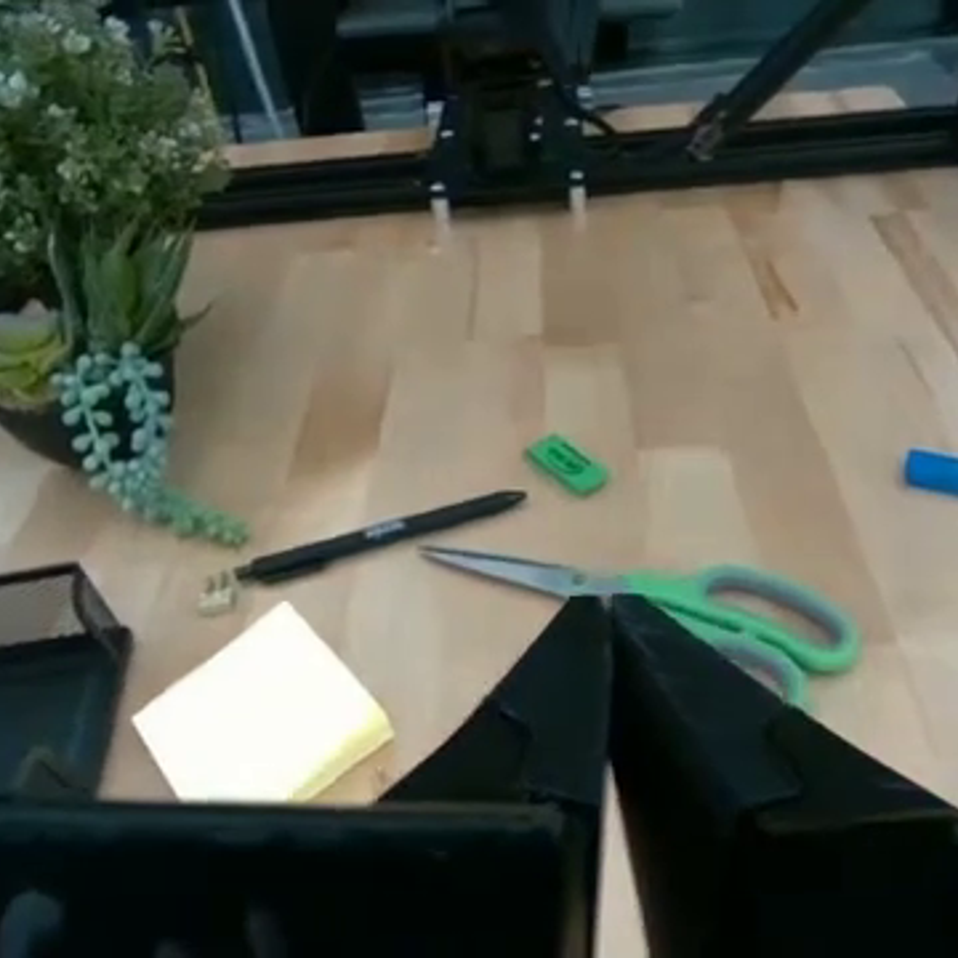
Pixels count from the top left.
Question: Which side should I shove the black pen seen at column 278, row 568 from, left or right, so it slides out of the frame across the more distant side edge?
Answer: left

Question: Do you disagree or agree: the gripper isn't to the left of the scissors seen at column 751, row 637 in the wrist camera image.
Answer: disagree

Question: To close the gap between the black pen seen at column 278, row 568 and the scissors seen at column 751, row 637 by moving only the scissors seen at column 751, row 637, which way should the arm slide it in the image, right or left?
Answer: left

